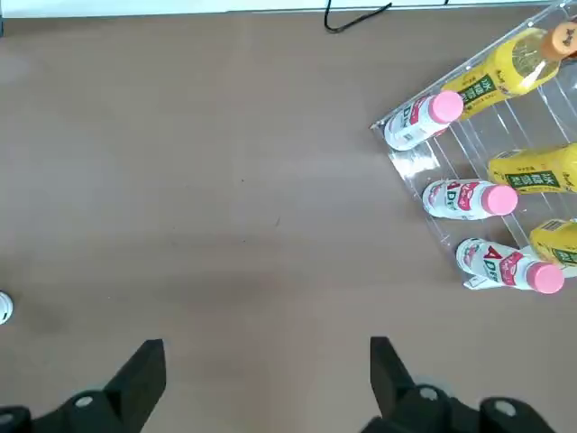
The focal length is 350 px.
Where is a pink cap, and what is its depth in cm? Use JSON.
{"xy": [445, 107], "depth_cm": 43.7}
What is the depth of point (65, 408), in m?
0.09
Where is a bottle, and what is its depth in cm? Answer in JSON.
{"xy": [524, 62], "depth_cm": 36.4}
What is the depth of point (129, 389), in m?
0.11
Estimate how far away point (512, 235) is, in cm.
64.7
